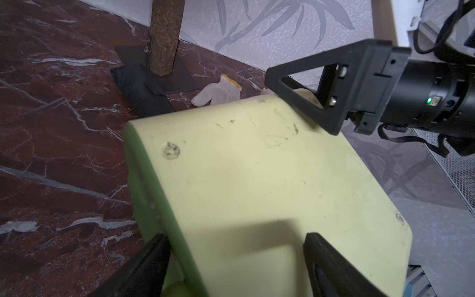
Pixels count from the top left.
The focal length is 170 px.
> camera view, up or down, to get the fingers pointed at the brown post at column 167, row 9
up
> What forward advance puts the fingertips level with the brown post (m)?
0.296
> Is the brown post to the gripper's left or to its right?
left
